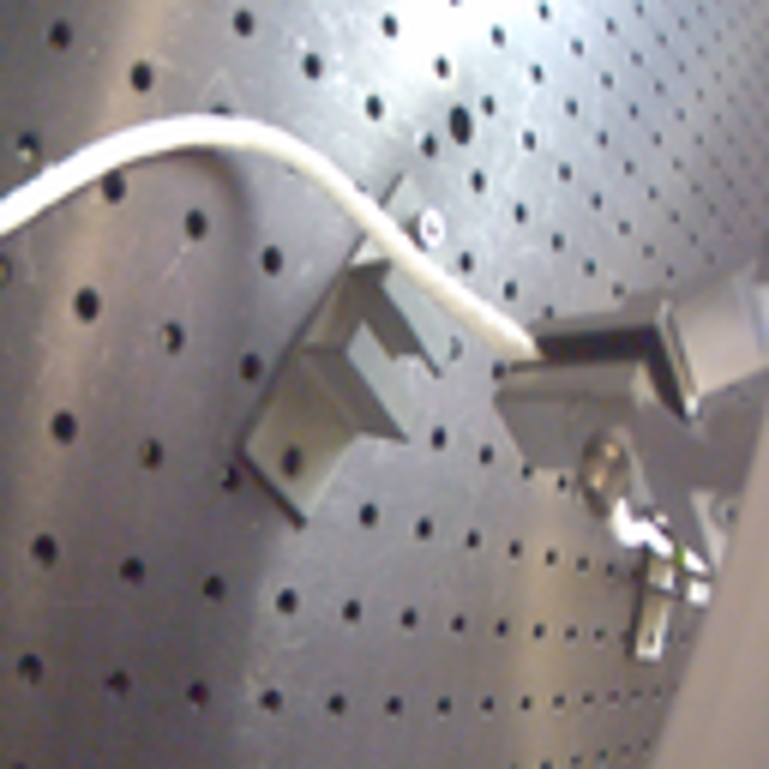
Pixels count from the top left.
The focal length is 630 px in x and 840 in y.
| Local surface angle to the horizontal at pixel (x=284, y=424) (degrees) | 1 degree |
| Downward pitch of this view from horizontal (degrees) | 54 degrees |
